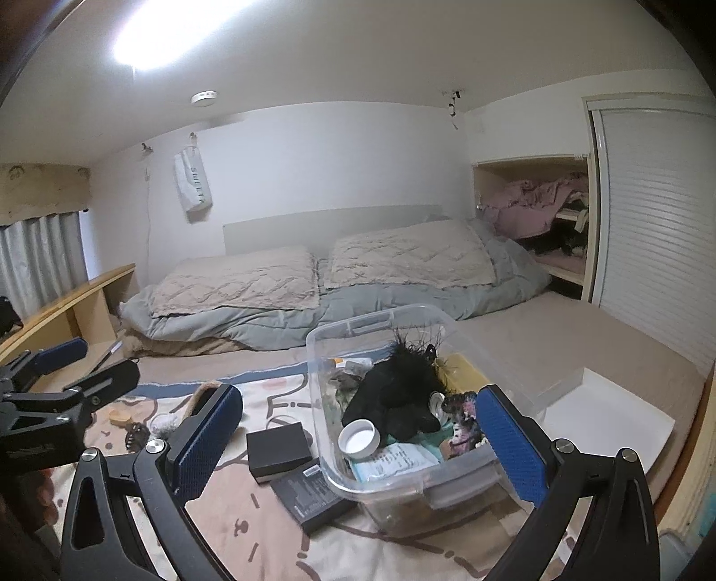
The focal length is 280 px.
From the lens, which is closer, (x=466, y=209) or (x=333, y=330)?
(x=333, y=330)

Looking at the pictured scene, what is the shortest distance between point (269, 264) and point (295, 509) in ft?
2.799

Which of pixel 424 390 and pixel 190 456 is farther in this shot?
pixel 424 390

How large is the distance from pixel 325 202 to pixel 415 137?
2.018 feet

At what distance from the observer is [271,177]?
116.5cm

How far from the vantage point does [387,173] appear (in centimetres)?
129.6

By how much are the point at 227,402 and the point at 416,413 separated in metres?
0.311

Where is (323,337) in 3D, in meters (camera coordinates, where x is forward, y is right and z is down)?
(0.536, -0.073, 0.057)

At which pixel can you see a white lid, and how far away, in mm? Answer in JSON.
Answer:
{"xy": [358, 438], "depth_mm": 311}

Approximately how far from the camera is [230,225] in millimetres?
1186

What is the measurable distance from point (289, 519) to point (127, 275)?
1.458 m

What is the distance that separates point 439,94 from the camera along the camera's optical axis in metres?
1.025

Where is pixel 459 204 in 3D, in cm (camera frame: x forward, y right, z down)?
(144.5, 57.1, -59.8)

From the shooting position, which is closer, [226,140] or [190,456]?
[190,456]

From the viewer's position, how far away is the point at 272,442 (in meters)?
0.442

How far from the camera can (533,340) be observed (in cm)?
73.4

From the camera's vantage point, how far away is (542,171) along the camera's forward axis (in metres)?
1.082

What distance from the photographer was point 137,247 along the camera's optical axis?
3.516 ft

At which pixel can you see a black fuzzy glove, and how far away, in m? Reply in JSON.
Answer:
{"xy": [394, 393], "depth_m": 0.403}
